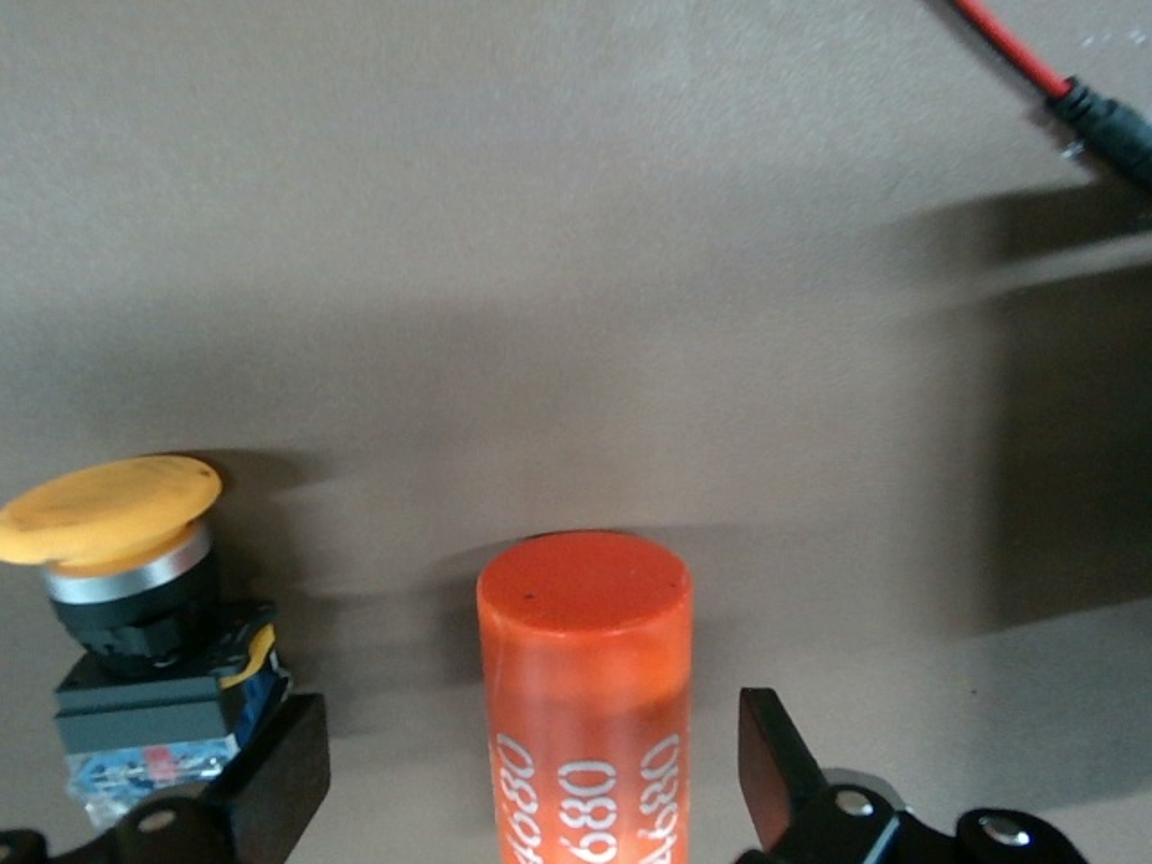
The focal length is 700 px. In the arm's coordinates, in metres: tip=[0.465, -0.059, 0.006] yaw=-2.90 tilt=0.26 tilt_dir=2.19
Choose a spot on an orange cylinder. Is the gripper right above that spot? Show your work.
Orange cylinder: pixel (585, 695)
Where the gripper would land: (538, 703)
Offset right in the picture ≈ 0.008 m
Offset up in the picture ≈ 0.022 m
Picture right, in the arm's axes = (cos(yaw), sin(yaw)) = (cos(-2.90), sin(-2.90)) = (-0.971, -0.239)
Picture up, in the arm's axes = (-sin(yaw), cos(yaw)) = (0.239, -0.971)
Move = offset right * picture right + offset up * picture up = 0.008 * (-0.971, -0.239) + 0.022 * (0.239, -0.971) = (-0.003, -0.023) m
Goal = tip + move = (0.465, -0.059) + (-0.003, -0.023) = (0.462, -0.082) m
Distance to move = sqrt((-0.003)^2 + (-0.023)^2) = 0.023 m
Lined up (within 0.02 m)? 0.023 >= 0.02, so no
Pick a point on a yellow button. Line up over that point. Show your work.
Yellow button: pixel (128, 614)
Where the gripper would land: (538, 703)
Offset right in the picture ≈ -0.079 m
Offset up in the picture ≈ 0.038 m
Picture right, in the arm's axes = (cos(yaw), sin(yaw)) = (cos(-2.90), sin(-2.90)) = (-0.971, -0.239)
Picture up, in the arm's axes = (-sin(yaw), cos(yaw)) = (0.239, -0.971)
Move = offset right * picture right + offset up * picture up = -0.079 * (-0.971, -0.239) + 0.038 * (0.239, -0.971) = (0.086, -0.018) m
Goal = tip + move = (0.465, -0.059) + (0.086, -0.018) = (0.551, -0.077) m
Distance to move = sqrt(0.086^2 + (-0.018)^2) = 0.088 m
Lined up already (within 0.02 m)? 0.088 >= 0.02, so no
